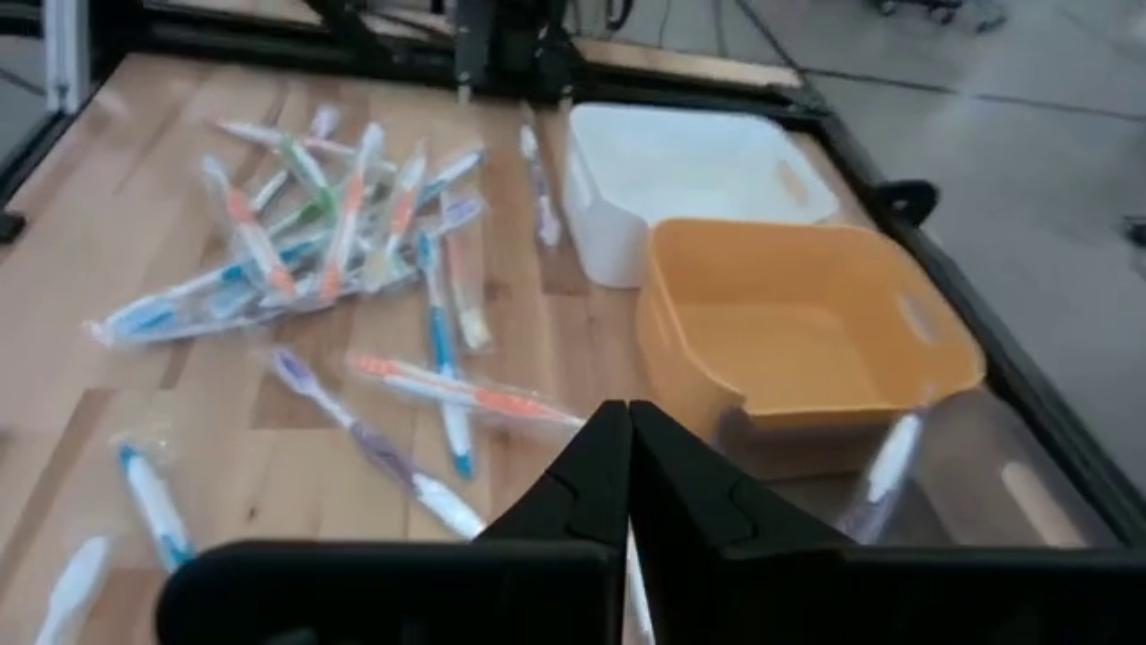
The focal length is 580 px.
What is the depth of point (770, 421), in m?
0.333
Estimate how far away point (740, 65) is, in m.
0.784
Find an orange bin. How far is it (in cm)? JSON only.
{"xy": [801, 330], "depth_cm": 46.2}
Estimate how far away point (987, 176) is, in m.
2.820
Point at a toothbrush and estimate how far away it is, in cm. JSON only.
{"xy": [81, 579], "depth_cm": 25.2}
